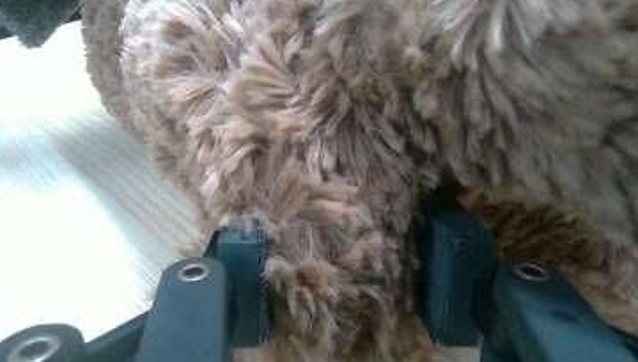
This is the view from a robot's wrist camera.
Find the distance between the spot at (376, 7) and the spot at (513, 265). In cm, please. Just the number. 5.3
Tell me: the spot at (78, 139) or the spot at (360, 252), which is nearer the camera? spot at (360, 252)
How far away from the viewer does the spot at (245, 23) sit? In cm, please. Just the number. 8.1
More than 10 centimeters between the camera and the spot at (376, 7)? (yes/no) No.
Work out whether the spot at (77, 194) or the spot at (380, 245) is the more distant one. spot at (77, 194)
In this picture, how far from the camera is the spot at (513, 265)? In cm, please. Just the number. 7.1
